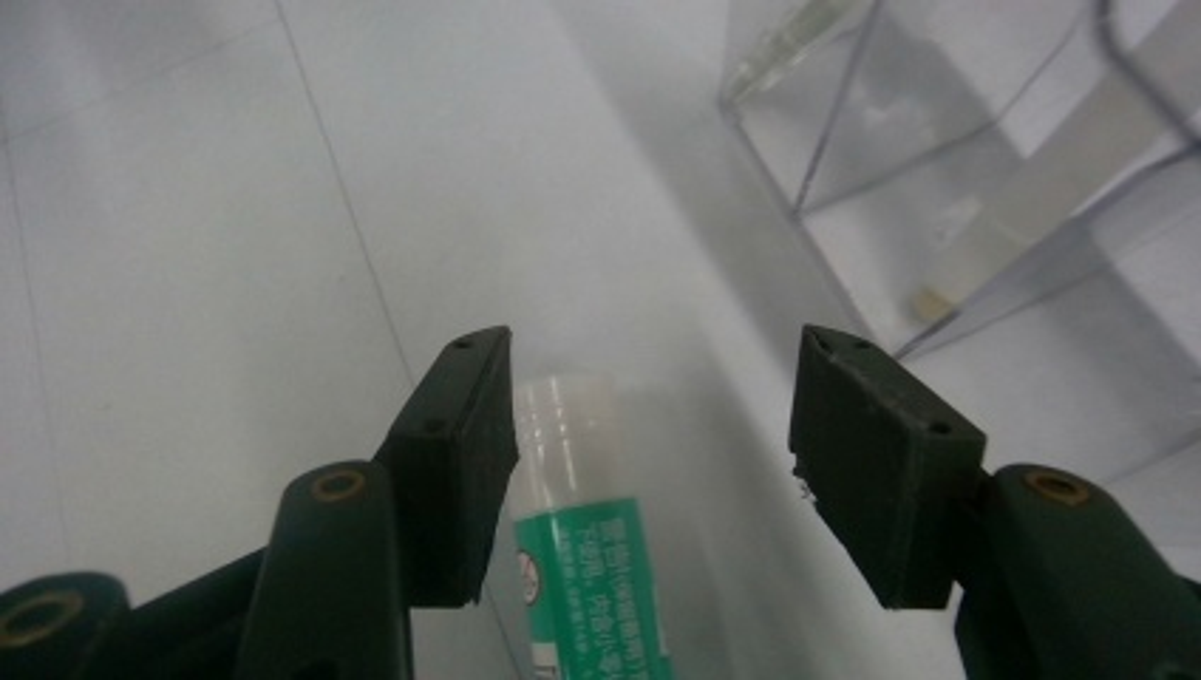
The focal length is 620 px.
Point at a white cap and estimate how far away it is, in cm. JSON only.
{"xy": [567, 468], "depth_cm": 11.4}
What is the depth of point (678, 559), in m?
0.132
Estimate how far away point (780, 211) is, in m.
0.152
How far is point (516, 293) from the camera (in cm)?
15.4
